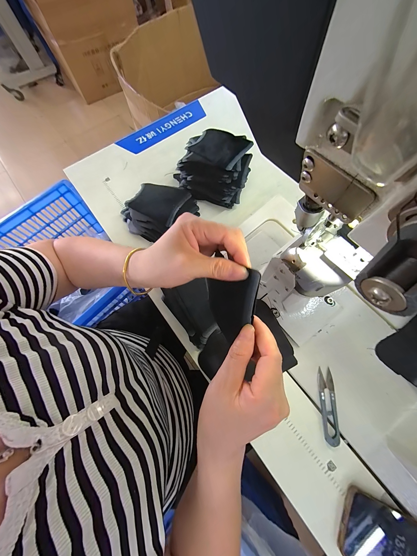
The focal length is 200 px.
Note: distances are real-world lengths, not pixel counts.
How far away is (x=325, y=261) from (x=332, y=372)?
0.226 metres

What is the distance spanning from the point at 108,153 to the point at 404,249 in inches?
24.68

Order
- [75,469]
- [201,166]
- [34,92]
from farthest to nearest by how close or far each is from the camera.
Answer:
[34,92]
[201,166]
[75,469]

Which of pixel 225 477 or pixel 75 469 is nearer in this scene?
pixel 75 469

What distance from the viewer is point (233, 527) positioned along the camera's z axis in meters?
0.211

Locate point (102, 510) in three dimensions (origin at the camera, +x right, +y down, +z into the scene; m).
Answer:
(-0.081, 0.177, 0.151)

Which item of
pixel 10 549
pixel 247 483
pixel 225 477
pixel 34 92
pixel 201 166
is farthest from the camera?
pixel 34 92

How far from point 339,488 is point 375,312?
260 millimetres

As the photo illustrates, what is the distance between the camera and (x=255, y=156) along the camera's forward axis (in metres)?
0.458

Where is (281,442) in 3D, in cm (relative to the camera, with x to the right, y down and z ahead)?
(10.9, 24.7, 29.9)

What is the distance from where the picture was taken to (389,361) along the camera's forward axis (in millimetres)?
310

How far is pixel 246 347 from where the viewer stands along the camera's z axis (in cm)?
18.6

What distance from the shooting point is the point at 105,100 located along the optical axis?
5.879ft

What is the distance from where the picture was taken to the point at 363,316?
33.6cm

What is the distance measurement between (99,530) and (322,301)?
37.2cm

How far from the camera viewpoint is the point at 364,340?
12.84 inches

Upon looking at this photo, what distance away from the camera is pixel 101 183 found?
0.480 m

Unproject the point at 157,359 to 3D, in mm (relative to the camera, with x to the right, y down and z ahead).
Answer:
(-104, 167, 407)

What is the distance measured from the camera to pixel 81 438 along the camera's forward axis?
0.173 m

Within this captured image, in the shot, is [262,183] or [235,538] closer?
[235,538]

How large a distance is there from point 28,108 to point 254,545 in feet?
9.889

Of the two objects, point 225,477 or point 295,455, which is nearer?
point 225,477

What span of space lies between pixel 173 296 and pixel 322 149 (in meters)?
0.303
